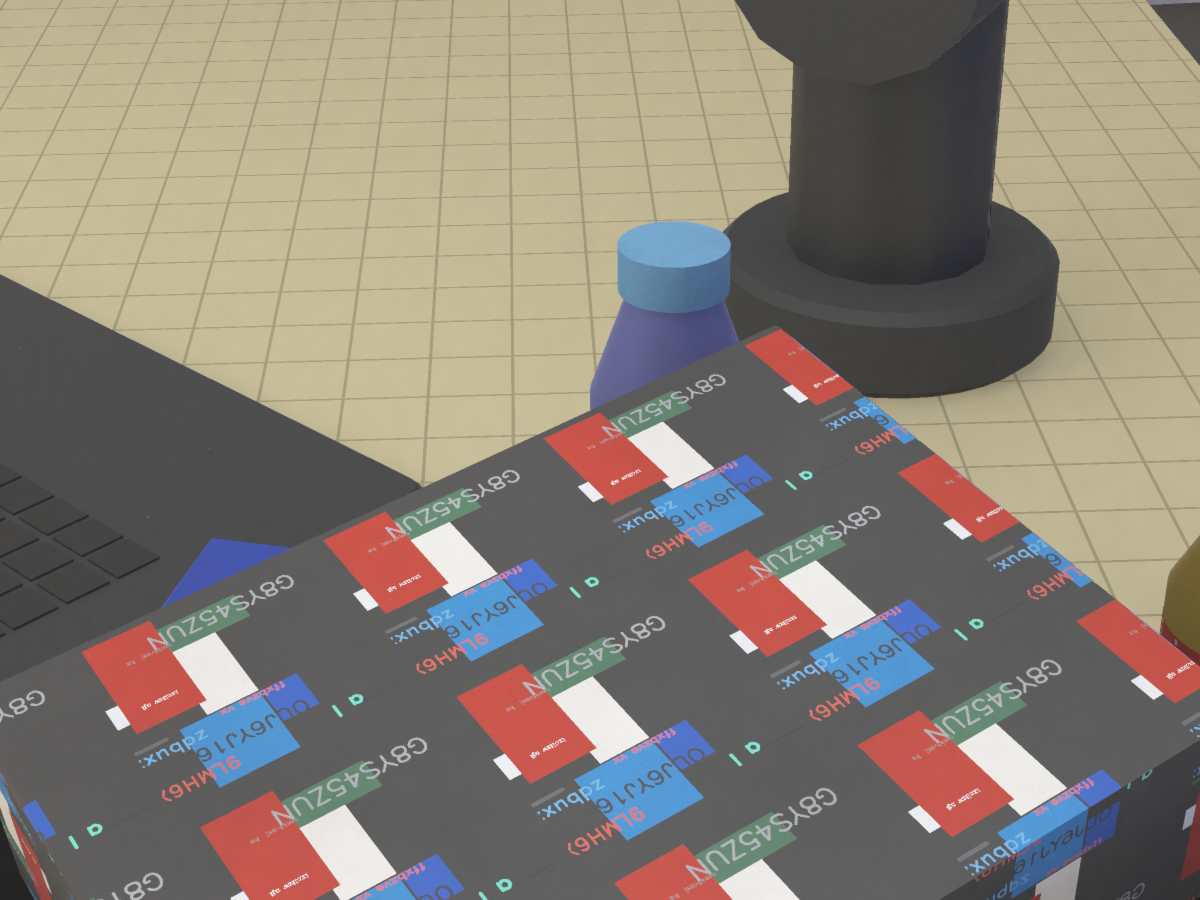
Question: The point at (228, 862): less than 10 inches from camera?
[a] Yes
[b] No
Answer: b

Question: What depth does the camera see the point at (910, 277) at?
[a] 31.5 inches
[b] 16.2 inches
[c] 8.3 inches
[d] 61.3 inches
Answer: a

Question: Need depth of the point at (77, 214) from the camera.
[a] 12.3 inches
[b] 37.5 inches
[c] 21.5 inches
Answer: b

Question: Straight-line distance, the point at (910, 277) to the point at (77, 214)?
[a] 65.5 inches
[b] 7.1 inches
[c] 14.9 inches
[d] 31.3 inches
Answer: c

Question: Next: the point at (195, 445) or the point at (368, 589), which is closer to the camera?
[a] the point at (195, 445)
[b] the point at (368, 589)
Answer: b

Question: What's the z-distance of the point at (76, 331) from the camera?
[a] 16.8 inches
[b] 32.5 inches
[c] 8.7 inches
[d] 62.7 inches
Answer: b

